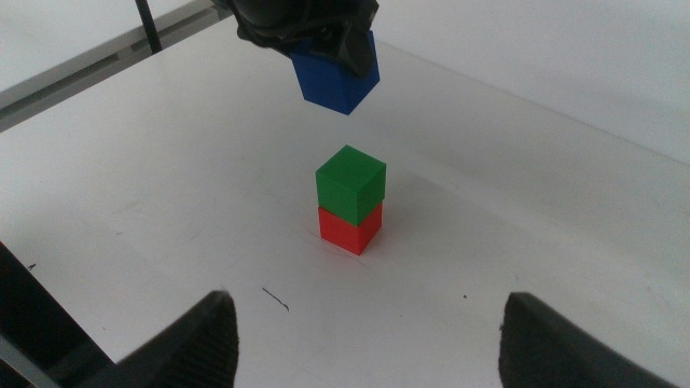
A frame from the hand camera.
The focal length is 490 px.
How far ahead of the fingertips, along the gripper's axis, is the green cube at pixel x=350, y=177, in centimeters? 33.8 cm.
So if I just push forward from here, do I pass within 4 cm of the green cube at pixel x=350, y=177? No.
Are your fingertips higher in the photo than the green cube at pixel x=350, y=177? No.
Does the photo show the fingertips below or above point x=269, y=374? Above.
